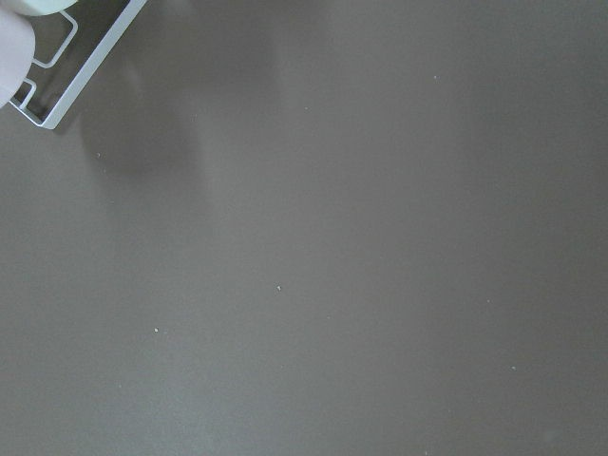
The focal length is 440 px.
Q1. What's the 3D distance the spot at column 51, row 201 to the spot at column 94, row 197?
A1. ~3.9 cm.

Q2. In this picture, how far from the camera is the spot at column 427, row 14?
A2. ~33.0 cm.

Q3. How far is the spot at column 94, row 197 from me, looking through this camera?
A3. ~36.9 cm.

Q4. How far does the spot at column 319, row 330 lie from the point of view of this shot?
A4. ~35.0 cm.

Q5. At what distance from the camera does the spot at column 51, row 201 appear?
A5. ~37.4 cm.

